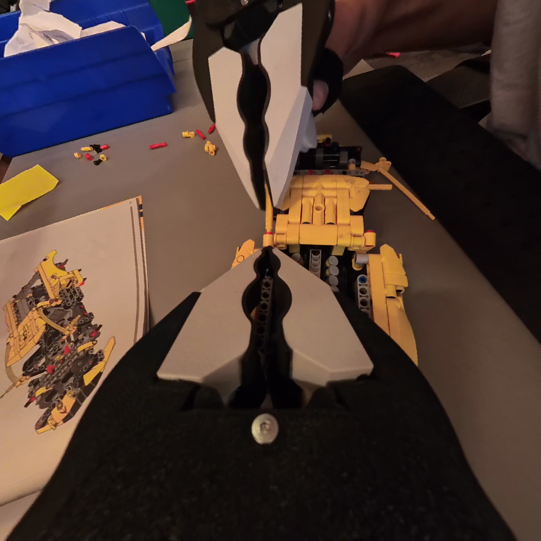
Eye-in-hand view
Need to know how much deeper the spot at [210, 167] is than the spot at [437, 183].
Estimated 7.4 centimetres.
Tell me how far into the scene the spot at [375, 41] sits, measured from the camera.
I'd say 21.3 centimetres.
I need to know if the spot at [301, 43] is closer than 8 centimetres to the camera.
no
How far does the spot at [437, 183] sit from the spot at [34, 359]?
About 38.8 centimetres, straight-line.
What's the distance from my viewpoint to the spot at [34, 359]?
About 18.9 centimetres from the camera.
